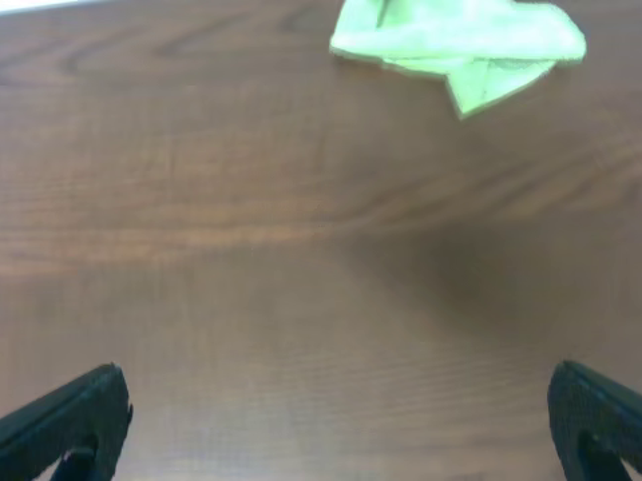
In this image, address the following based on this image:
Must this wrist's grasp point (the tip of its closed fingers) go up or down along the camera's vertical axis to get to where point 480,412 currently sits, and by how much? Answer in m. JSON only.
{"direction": "down", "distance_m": 0.081}

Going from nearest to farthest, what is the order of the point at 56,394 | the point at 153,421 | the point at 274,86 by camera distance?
the point at 56,394
the point at 153,421
the point at 274,86

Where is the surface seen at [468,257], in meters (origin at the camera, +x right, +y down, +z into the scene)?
(0.115, 0.013, 0.335)

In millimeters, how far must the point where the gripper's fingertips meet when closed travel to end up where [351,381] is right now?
221

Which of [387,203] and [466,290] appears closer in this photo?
[466,290]

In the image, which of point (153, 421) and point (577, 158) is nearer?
point (153, 421)

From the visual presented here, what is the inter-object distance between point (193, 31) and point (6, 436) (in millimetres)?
490

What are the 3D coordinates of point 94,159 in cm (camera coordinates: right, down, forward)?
(-21.3, -7.6, 41.1)

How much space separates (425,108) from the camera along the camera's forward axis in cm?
39.8

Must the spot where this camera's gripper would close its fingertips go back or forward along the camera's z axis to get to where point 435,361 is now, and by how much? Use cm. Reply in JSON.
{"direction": "forward", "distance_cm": 21.0}

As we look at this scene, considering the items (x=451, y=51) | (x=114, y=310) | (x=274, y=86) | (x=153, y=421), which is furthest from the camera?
(x=274, y=86)

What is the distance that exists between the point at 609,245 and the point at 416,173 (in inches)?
6.26

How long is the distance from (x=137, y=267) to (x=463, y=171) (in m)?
0.284

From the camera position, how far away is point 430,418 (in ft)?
0.953

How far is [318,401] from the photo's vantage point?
302 mm

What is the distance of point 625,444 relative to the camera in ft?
0.221

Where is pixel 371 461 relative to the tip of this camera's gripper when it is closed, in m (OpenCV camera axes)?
(0.031, 0.111, 0.188)

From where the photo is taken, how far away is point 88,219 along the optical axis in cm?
38.3

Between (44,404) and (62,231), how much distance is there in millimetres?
352

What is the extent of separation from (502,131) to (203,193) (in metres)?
0.269

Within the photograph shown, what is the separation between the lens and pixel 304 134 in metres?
0.399

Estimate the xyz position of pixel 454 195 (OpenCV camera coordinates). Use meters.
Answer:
(0.111, -0.037, 0.358)

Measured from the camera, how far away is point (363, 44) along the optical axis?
0.412 meters

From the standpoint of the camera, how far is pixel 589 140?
14.46 inches

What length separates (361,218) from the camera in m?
0.357

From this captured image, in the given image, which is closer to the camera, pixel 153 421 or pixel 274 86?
pixel 153 421

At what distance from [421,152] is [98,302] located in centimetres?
29.7
